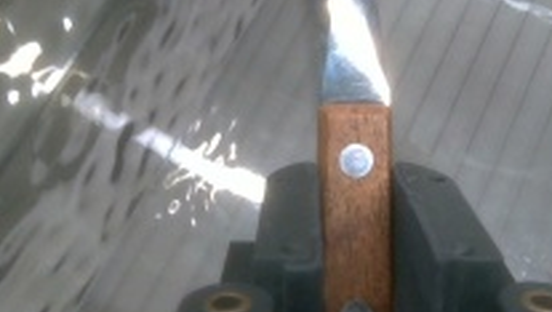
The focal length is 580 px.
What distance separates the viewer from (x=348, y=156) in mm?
87

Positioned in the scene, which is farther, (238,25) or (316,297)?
(238,25)

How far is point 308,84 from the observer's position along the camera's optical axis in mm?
207

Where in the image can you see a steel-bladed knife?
(353, 201)

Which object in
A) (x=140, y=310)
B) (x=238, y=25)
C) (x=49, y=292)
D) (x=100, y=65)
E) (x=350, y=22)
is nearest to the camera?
(x=350, y=22)

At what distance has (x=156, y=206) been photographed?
196 millimetres

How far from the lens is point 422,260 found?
0.242 feet

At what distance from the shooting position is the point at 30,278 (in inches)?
5.99

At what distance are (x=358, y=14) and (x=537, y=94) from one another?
0.431ft

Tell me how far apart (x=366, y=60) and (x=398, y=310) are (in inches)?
1.53

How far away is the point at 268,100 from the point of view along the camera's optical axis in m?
0.206

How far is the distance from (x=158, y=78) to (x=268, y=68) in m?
0.052

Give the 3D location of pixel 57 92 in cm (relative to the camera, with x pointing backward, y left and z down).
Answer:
(-13.1, 4.8, -1.4)

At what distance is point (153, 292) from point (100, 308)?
17 millimetres

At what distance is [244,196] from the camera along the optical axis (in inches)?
7.70

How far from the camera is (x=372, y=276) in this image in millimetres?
87

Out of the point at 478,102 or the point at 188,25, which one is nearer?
the point at 188,25

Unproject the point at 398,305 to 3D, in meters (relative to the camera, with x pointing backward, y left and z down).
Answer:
(-0.085, -0.018, 0.022)
